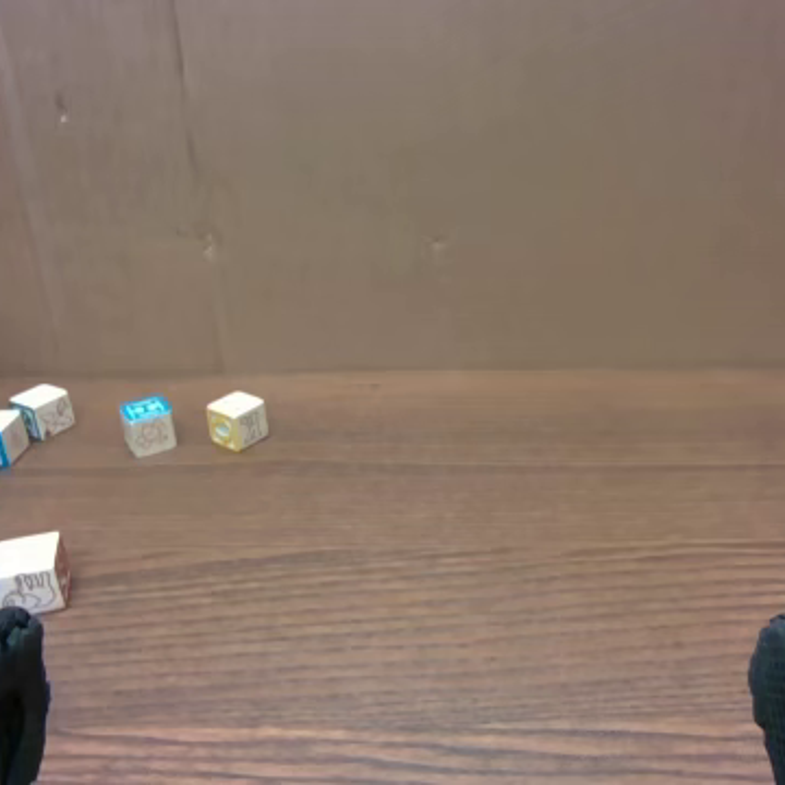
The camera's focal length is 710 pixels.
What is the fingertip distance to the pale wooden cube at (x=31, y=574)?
Close to 325 millimeters.
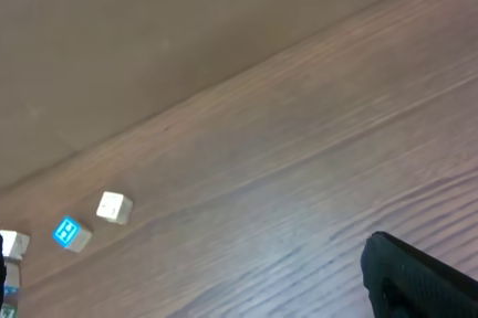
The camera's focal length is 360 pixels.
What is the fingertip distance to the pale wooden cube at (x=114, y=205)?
Close to 371 millimeters.
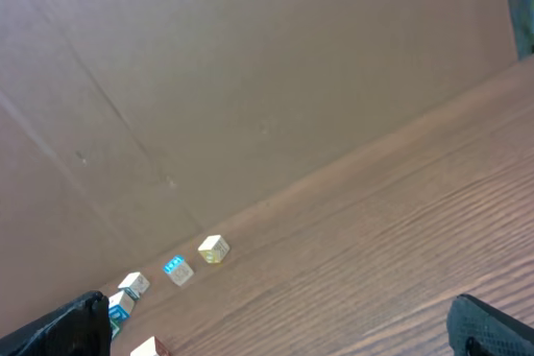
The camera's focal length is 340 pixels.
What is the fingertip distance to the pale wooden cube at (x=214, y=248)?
Close to 435 millimeters.
